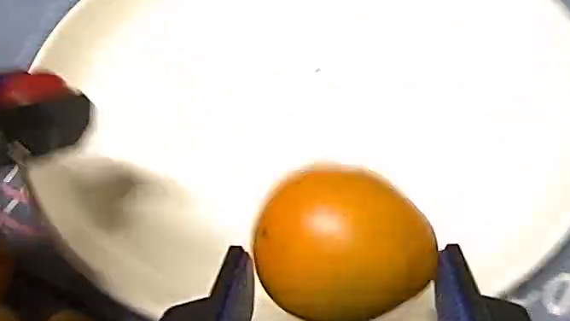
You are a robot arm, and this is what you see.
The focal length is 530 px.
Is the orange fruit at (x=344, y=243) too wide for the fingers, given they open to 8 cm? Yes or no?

No

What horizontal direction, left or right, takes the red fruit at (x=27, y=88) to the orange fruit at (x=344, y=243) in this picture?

right

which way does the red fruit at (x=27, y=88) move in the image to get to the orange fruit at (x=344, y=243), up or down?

down

